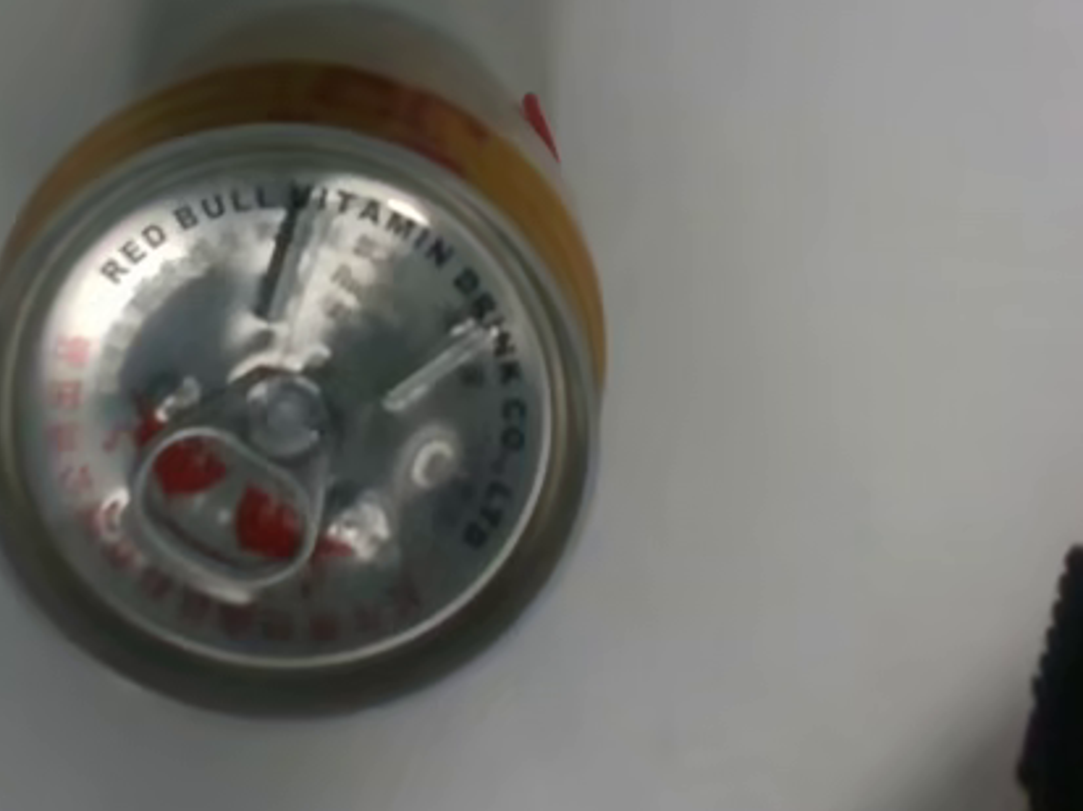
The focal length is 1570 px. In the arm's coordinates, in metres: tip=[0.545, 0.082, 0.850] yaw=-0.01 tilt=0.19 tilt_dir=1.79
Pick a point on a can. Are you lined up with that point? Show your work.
Can: pixel (284, 392)
Spot straight below the gripper: (407, 532)
Offset right in the image ≈ -0.011 m
Offset up in the image ≈ 0.014 m
Image right, in the arm's axes = (cos(yaw), sin(yaw)) = (cos(-0.01), sin(-0.01)) = (1.000, -0.010)
Image up, in the arm's axes = (-sin(yaw), cos(yaw)) = (0.010, 1.000)
Move = offset right × image right + offset up × image up = -0.011 × (1.000, -0.010) + 0.014 × (0.010, 1.000) = (-0.011, 0.014) m
Goal = tip + move = (0.545, 0.082) + (-0.011, 0.014) = (0.534, 0.096) m
Distance to move = √((-0.011)² + 0.014²) = 0.018 m
Lined up (within 0.02 m)? 0.018 < 0.02, so yes
